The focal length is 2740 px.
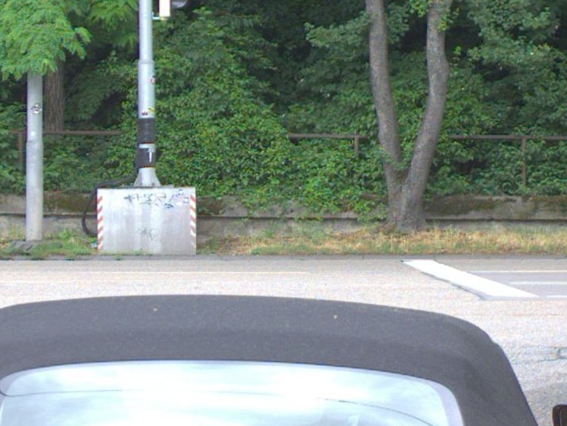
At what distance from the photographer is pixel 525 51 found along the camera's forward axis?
40.3m

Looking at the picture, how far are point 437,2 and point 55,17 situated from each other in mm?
5767

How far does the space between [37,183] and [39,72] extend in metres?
2.29

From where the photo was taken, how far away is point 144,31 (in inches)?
1620

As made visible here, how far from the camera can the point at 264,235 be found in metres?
40.7

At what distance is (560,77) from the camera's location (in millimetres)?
41395

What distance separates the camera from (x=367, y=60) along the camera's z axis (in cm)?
4276

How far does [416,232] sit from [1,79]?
7161 millimetres

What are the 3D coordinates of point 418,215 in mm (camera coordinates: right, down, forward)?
(1988, 42, 40250)

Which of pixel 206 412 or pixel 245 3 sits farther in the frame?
pixel 245 3

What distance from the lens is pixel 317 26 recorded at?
44.5 metres

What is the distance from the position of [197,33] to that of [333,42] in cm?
358

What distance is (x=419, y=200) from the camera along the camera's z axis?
4032cm

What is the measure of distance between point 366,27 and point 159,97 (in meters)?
3.29

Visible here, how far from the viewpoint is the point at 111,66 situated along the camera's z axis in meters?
43.8

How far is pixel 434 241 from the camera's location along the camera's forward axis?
130 feet

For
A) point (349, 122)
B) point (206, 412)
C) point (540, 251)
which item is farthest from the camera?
point (349, 122)

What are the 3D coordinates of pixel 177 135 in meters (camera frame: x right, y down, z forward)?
(-1.58, -1.14, 40.71)

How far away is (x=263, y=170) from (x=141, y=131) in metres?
1.92

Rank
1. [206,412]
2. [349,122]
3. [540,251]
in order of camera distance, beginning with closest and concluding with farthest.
[206,412]
[540,251]
[349,122]

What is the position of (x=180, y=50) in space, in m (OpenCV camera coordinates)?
(-1.55, -2.42, 41.10)
